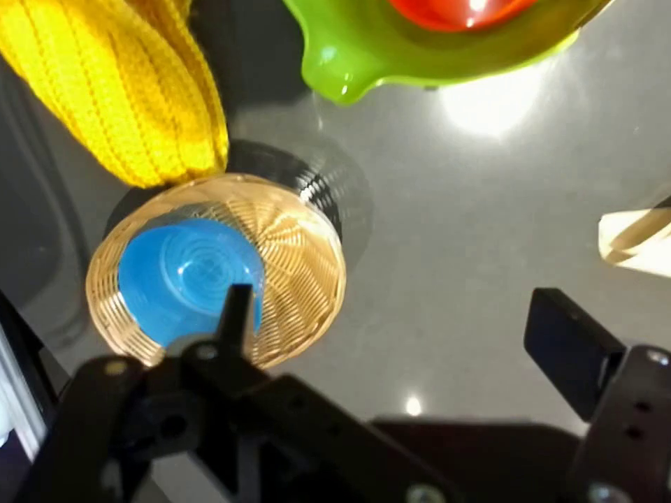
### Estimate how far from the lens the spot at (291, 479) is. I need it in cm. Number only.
8.5

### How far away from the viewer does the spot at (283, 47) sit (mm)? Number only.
346

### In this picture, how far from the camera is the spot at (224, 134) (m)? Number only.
0.350

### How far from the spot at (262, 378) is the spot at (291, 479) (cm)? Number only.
2.5

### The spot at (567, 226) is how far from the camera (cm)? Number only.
37.6

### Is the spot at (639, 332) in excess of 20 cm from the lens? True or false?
true

